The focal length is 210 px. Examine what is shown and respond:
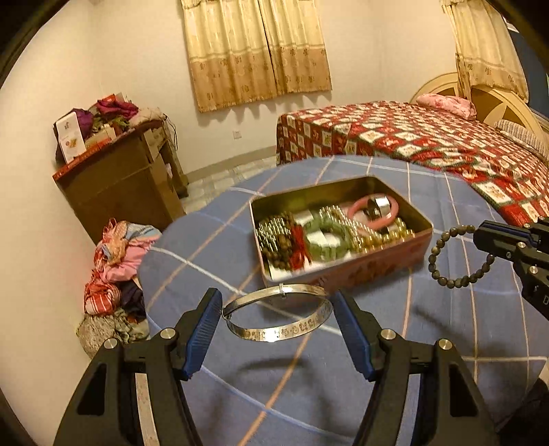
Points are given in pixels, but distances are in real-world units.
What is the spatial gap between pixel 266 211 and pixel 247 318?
0.16 metres

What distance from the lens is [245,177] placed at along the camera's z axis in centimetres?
198.6

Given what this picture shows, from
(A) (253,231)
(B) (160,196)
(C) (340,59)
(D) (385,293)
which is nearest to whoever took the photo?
(D) (385,293)

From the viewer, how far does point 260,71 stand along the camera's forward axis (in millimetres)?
1666

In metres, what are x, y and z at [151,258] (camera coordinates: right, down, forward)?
(-0.211, 0.037, 0.309)

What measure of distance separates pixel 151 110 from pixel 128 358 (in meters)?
1.67

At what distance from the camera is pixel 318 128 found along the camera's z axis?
929mm

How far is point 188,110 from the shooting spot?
5.671ft

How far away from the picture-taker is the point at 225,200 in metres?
0.39

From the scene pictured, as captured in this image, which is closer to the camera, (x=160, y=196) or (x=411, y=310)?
(x=411, y=310)

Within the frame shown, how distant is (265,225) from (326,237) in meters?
0.08

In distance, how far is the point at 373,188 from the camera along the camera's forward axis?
31.0 centimetres

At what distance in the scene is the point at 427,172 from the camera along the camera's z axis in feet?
1.19

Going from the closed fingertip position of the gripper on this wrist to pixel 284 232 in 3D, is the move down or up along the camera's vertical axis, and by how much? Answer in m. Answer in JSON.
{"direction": "up", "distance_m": 0.040}

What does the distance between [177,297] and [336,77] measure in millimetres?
2798

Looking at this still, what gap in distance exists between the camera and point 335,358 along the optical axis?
15.9cm

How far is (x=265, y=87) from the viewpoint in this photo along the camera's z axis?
179.2 cm

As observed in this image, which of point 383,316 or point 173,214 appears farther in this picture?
point 173,214

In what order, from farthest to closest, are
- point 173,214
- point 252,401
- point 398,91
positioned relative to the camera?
point 398,91 → point 173,214 → point 252,401

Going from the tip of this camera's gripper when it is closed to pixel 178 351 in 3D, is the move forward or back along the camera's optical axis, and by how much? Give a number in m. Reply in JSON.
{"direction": "back", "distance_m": 0.066}

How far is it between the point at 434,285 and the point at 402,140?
587mm

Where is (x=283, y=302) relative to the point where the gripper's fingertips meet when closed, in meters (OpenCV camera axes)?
(0.007, 0.034, 0.085)

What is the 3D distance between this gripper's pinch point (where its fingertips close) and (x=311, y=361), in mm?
87

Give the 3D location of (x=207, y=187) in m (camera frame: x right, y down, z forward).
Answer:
(-0.680, -0.482, 1.972)

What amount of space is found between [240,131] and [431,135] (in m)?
1.95

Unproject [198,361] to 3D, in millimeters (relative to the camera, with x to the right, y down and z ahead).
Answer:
(-31, 50, 70)
